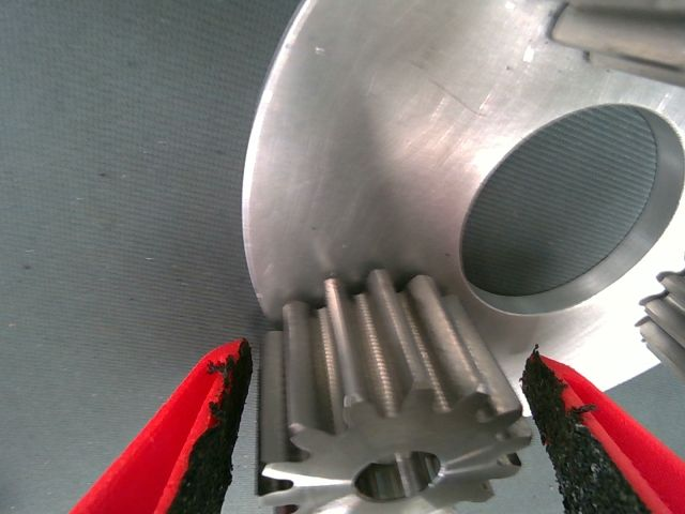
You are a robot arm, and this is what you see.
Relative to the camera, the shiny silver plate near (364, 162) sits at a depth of 0.075 metres.
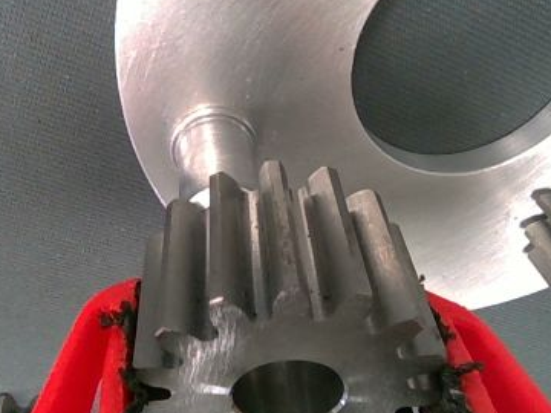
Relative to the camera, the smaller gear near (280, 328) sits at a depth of 0.073 metres.
